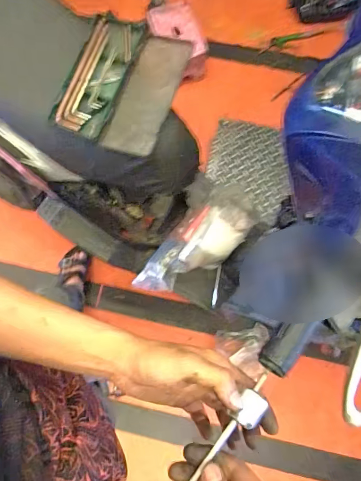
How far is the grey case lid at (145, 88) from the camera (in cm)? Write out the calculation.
Edges: (171, 38), (122, 152)
Actual size ≈ 22.6 cm
Size in the image = √((171 - 122)² + (152 - 38)²) = 124 px
Focal length ≈ 350 px
Distance = focal length · actual size / size in the image = 350 · 22.6 / 124 = 63.8 cm
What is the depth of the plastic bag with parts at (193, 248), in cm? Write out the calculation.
Edges: (236, 206), (150, 292)
Actual size ≈ 33.9 cm
Size in the image = √((236 - 150)² + (292 - 206)²) = 122 px
Distance = focal length · actual size / size in the image = 350 · 33.9 / 122 = 97.3 cm
